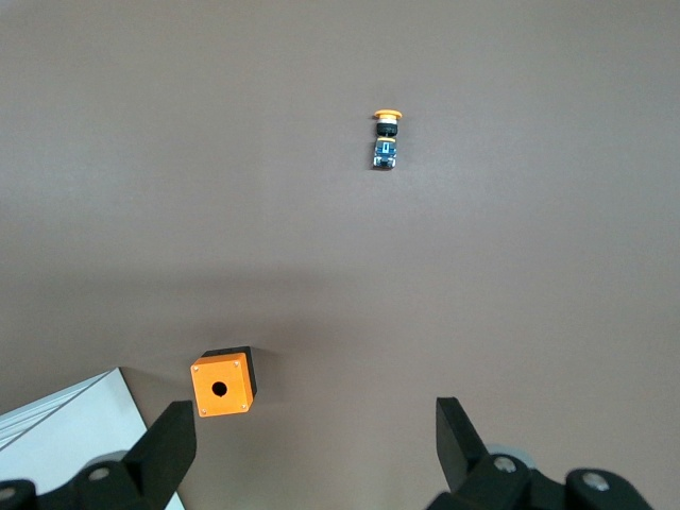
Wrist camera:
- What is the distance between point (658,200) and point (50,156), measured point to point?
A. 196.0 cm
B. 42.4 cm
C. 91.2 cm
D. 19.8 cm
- C. 91.2 cm
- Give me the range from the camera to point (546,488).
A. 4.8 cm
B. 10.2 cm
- B. 10.2 cm
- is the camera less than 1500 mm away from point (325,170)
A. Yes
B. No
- A. Yes
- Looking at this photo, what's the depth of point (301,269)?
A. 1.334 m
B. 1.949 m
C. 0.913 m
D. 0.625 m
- D. 0.625 m
